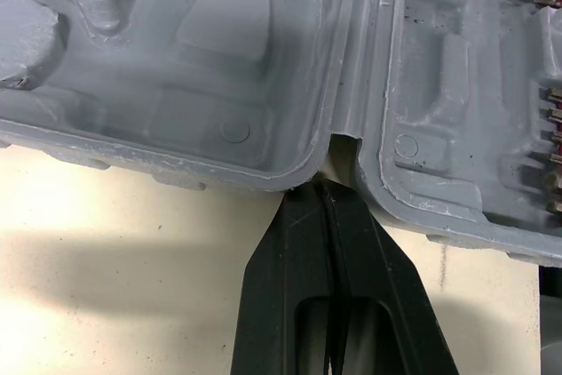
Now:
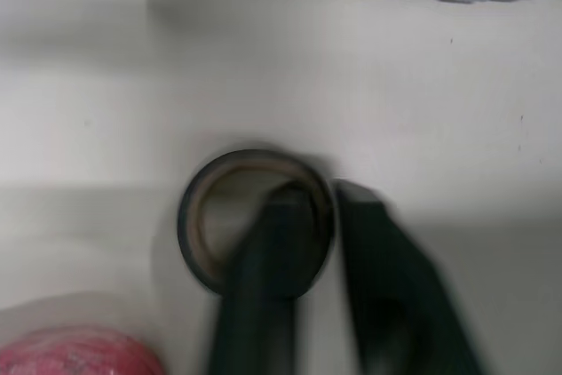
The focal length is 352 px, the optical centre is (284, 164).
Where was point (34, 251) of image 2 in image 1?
out of view
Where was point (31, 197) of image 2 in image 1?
out of view
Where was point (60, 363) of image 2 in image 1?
out of view
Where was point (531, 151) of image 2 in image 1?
out of view
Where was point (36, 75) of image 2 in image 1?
out of view
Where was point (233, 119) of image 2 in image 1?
out of view
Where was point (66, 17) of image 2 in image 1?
out of view
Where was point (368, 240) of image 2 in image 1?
on the gripper
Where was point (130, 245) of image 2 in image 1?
out of view
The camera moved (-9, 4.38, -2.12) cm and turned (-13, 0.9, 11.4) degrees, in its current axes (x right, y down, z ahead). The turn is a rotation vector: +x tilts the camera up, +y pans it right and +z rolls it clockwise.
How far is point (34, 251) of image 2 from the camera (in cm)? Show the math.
Same point in image 1: out of view, so can't triangulate
Estimated depth ≈ 8.7 cm
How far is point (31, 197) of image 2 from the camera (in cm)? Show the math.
Same point in image 1: out of view, so can't triangulate
Estimated depth ≈ 8.9 cm
